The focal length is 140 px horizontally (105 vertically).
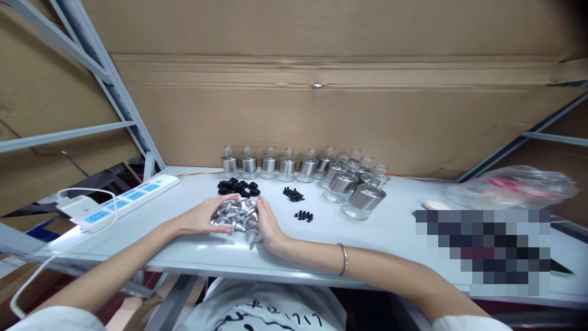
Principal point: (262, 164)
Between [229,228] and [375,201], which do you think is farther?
[375,201]

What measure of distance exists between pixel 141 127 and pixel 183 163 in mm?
202

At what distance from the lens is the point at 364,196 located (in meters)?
0.322

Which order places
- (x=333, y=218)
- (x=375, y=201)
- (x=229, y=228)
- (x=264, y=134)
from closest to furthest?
1. (x=229, y=228)
2. (x=375, y=201)
3. (x=333, y=218)
4. (x=264, y=134)

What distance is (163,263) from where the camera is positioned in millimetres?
255

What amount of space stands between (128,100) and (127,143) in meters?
0.179

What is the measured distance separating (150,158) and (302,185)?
0.565m

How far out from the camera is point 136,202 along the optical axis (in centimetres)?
37.2

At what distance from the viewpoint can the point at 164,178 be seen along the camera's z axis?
0.467 m

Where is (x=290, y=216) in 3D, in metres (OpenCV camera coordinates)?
(0.068, 0.166, 0.351)

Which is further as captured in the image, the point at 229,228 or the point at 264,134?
the point at 264,134

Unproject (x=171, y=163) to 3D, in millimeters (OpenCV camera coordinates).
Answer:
(-368, -7, 587)

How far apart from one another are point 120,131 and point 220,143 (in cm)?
31.1

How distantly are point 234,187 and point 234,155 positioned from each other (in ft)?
0.468

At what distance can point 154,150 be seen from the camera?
21.12 inches

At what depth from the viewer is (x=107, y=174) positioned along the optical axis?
3.195 ft

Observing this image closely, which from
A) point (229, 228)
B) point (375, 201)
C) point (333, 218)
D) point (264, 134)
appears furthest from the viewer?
point (264, 134)

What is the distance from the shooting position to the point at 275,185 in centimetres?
47.2

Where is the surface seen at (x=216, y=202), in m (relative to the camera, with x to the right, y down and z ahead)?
(-0.100, 0.110, 0.315)

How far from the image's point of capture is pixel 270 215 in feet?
0.911

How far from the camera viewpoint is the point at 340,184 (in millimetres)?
382

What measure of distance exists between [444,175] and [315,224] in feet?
1.984
